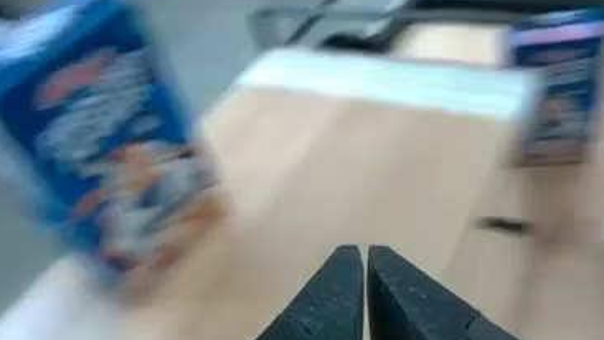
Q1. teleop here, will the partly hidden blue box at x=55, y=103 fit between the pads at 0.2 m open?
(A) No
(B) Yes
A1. B

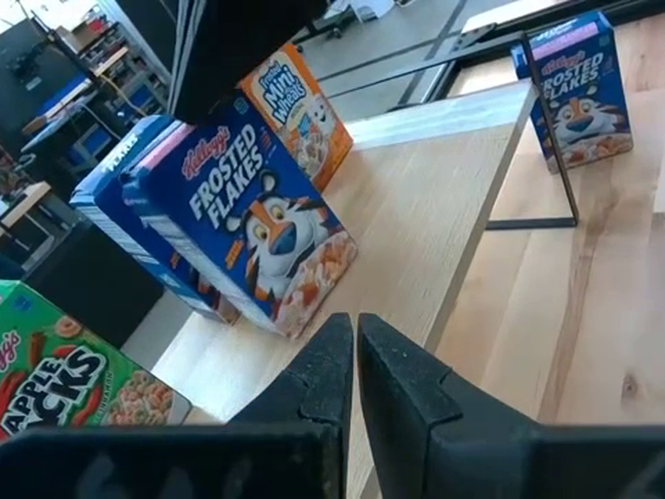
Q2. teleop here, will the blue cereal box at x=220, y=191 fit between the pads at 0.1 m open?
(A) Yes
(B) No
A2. A

